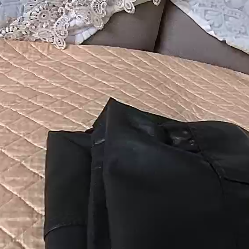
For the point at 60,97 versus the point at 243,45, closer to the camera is the point at 60,97.
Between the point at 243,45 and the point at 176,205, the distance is 0.52 metres.
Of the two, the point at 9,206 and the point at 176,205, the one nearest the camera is the point at 176,205.
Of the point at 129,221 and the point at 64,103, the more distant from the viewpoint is the point at 64,103.
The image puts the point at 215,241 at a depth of 0.13 metres.
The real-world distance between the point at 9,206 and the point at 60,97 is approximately 0.19 metres.
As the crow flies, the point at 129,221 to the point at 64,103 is 0.24 metres.
